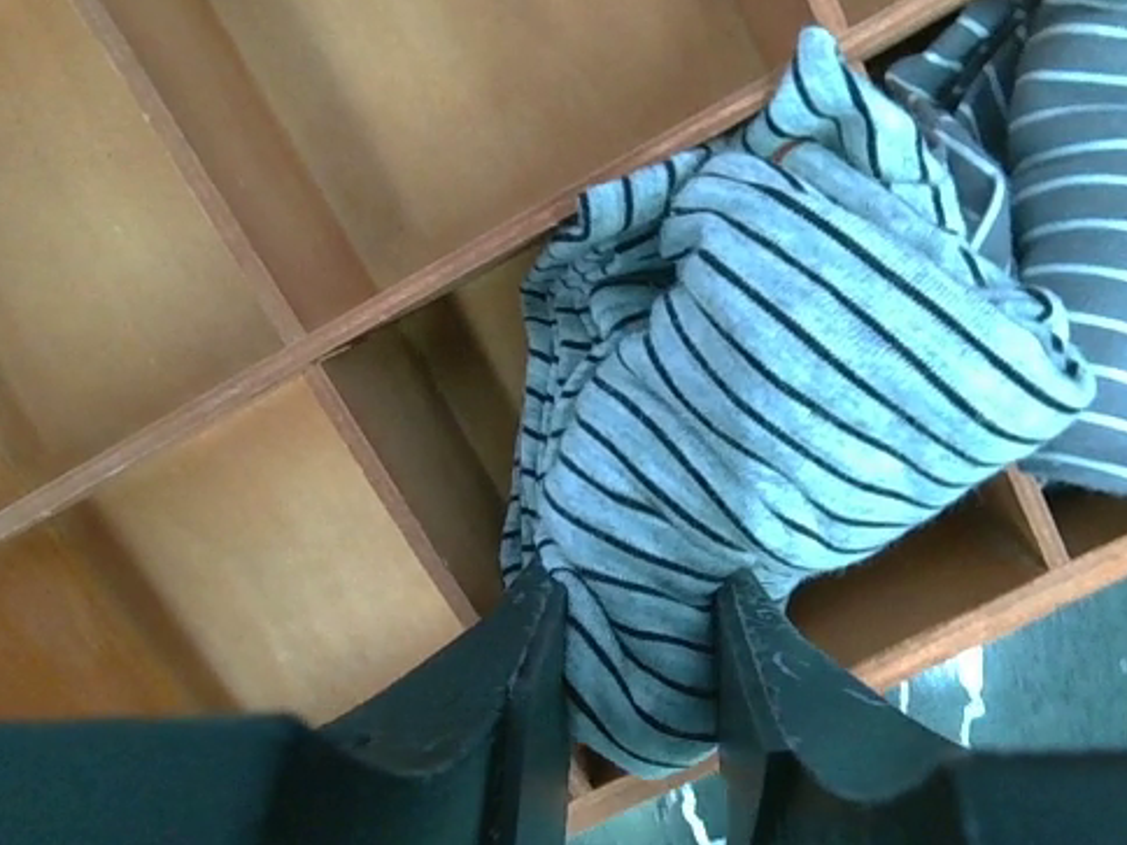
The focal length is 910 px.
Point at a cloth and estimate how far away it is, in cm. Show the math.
Pixel: (783, 364)
Edges: (544, 564), (955, 192)
Size in pixels = sqrt((955 - 544)**2 + (564 - 192)**2) = 554 px
Actual size ~ 7.6 cm
Depth = focal length * actual size / size in pixels = 910 * 7.6 / 554 = 12.5 cm
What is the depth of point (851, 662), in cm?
14.5
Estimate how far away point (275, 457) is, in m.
0.177
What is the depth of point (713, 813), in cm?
20.6
